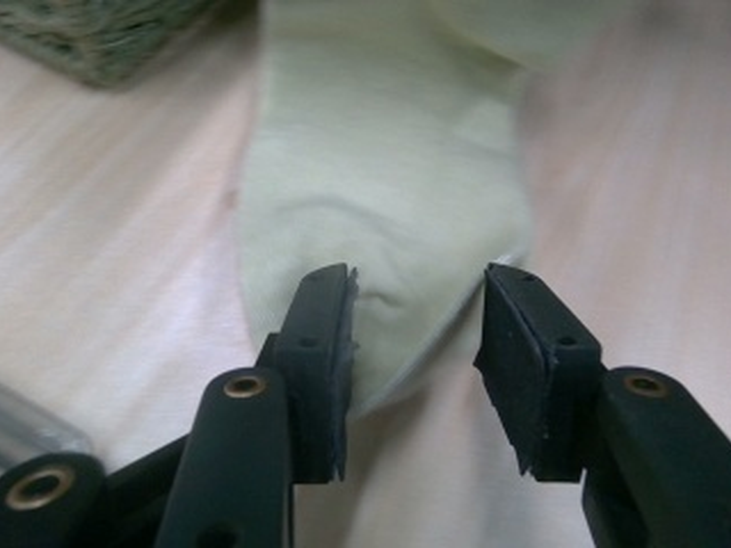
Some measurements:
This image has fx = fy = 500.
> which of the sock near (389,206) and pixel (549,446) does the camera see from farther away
sock near (389,206)
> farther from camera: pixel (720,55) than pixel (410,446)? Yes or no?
Yes.
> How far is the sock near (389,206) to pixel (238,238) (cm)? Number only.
3.8
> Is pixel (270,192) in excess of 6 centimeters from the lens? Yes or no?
Yes.
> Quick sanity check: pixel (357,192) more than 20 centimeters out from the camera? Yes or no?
No.
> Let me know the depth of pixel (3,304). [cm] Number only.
11.4
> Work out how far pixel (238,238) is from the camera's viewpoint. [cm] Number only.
12.1
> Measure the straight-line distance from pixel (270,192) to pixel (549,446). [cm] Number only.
8.4
